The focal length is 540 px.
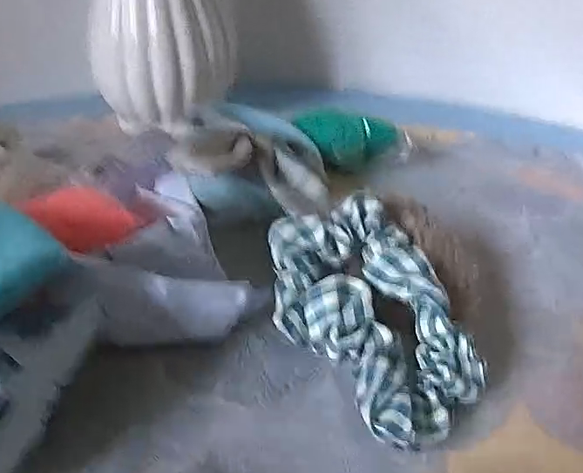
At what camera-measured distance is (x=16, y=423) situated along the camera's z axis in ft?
0.373

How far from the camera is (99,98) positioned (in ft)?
1.372

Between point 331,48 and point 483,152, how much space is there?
148 millimetres

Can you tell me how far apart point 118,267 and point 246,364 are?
0.055 meters

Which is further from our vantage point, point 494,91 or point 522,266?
point 494,91

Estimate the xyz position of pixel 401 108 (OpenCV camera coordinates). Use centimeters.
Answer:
(8.3, -9.9, 39.4)

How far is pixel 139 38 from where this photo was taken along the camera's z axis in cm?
29.0

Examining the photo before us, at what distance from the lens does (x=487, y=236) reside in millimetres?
243

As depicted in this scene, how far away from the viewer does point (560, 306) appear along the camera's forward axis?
20.6cm

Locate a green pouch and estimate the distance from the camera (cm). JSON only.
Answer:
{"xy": [342, 137], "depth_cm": 26.4}

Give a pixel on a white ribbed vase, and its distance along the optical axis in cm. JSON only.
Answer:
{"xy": [161, 30], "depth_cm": 29.0}

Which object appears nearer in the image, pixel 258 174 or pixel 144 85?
pixel 258 174

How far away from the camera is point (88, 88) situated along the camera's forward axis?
1.412 feet

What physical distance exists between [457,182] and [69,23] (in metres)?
0.324

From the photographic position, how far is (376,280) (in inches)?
6.14

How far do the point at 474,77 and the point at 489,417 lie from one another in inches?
12.77

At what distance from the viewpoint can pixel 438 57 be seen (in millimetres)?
403

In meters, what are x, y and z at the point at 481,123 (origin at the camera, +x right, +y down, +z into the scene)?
(0.143, -0.091, 0.385)

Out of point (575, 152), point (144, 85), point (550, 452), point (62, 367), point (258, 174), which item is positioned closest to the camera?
point (62, 367)
